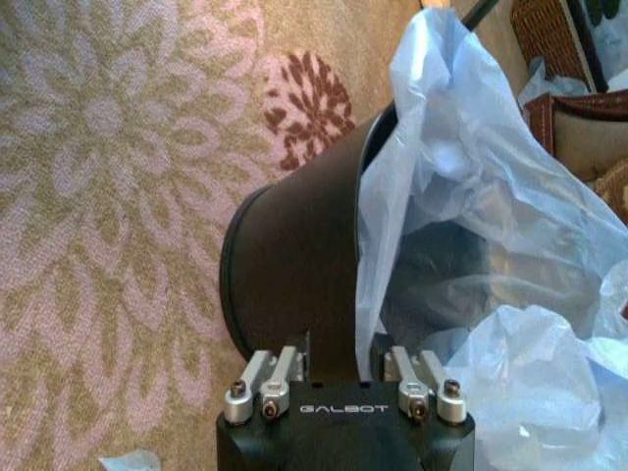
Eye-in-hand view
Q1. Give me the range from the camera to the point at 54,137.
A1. 13.4 inches

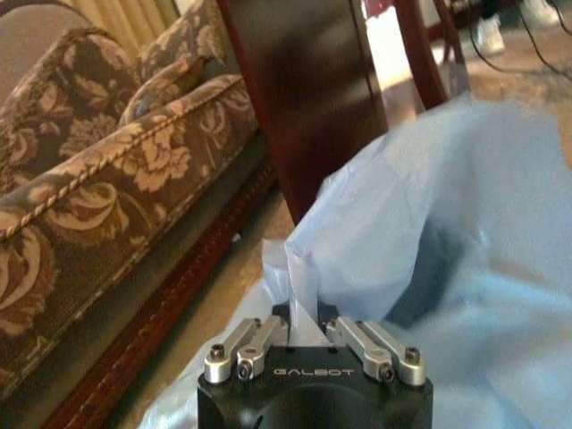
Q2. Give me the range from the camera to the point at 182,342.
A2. 33.2 inches

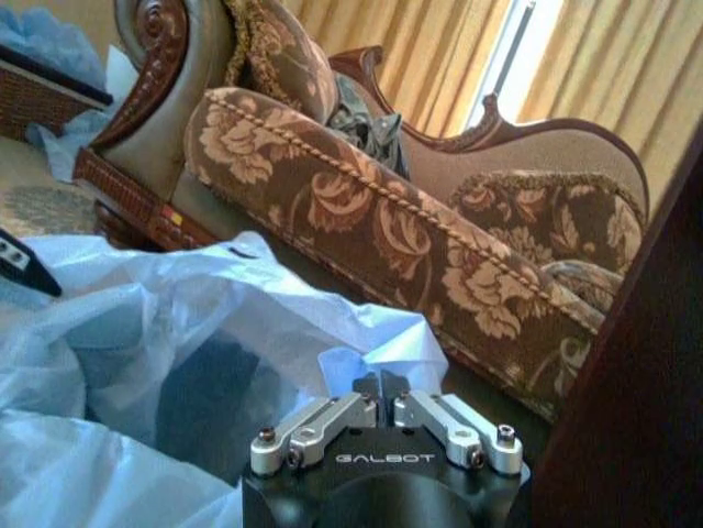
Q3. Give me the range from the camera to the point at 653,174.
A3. 80.6 inches

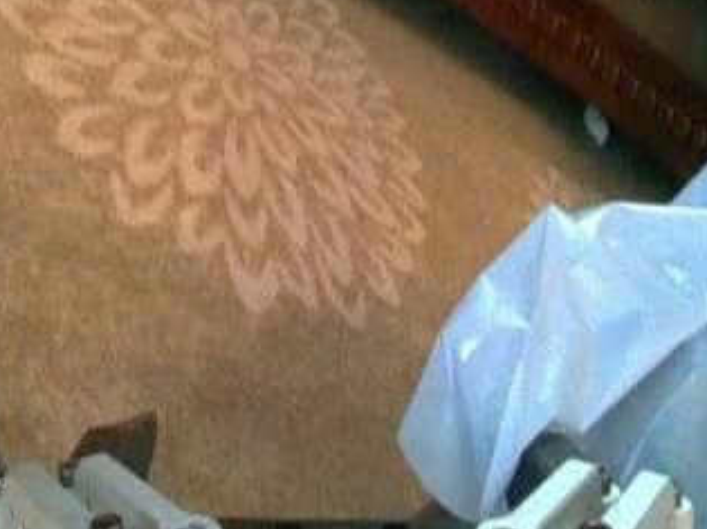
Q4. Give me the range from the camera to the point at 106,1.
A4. 22.3 inches

